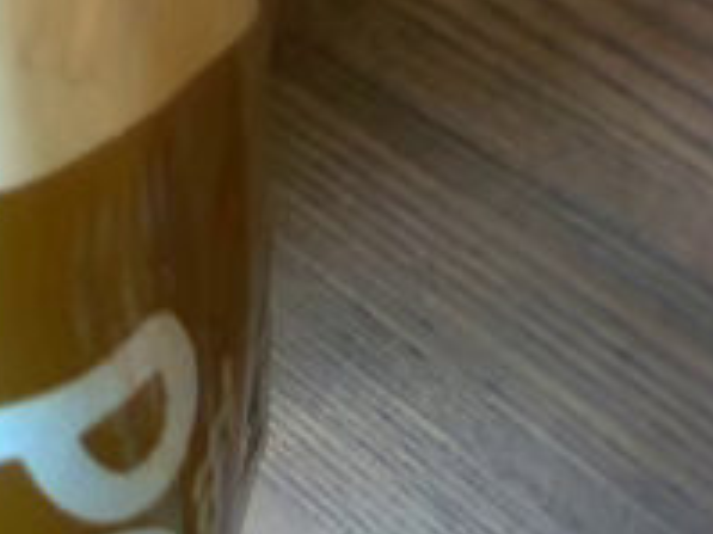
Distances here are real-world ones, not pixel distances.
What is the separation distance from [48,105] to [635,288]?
18.4 centimetres

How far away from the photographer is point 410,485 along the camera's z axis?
0.26 meters

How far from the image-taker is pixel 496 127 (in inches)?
9.29

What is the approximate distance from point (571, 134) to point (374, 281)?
1.93 inches

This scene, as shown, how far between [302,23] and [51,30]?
0.19m

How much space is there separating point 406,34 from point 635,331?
0.07 m

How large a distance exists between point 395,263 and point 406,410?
1.21 inches

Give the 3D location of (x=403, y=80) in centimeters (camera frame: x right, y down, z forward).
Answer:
(0.8, -3.7, 24.1)

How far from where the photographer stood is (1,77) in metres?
0.06

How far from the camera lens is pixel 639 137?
0.744 feet

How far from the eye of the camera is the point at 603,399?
23.7 cm

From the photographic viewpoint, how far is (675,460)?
0.768 feet

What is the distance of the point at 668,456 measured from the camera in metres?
0.23

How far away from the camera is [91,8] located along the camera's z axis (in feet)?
0.20

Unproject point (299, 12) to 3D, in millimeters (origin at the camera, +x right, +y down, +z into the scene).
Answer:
(-12, -53, 247)

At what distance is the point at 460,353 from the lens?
246mm

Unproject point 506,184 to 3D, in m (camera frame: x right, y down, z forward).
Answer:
(0.027, -0.016, 0.237)

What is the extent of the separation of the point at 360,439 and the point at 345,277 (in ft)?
0.11
